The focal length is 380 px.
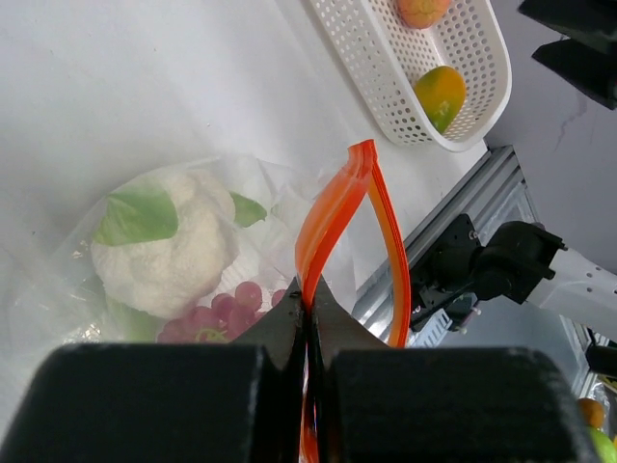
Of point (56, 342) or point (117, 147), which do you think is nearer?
point (56, 342)

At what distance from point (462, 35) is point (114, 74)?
0.469 meters

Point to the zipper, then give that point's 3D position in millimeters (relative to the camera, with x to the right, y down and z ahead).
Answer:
(333,207), at (7, -9, 123)

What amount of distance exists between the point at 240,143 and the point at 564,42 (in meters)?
0.320

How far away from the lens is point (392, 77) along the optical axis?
39.9cm

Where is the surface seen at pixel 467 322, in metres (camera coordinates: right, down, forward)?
(0.234, 0.133, 0.565)

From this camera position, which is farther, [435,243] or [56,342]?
[435,243]

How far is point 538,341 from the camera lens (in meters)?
0.702

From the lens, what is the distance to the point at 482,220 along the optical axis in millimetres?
610

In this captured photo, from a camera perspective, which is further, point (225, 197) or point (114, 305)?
point (225, 197)

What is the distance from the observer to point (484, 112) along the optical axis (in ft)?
1.715

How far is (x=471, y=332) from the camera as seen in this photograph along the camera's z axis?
0.579m

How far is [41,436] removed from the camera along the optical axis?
0.030m

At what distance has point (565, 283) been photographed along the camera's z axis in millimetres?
391

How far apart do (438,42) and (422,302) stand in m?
0.384

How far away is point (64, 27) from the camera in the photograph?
291 millimetres

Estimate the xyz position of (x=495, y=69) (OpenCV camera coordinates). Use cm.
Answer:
(26.2, -23.6, 53.5)

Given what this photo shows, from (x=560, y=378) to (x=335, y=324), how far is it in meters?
0.062
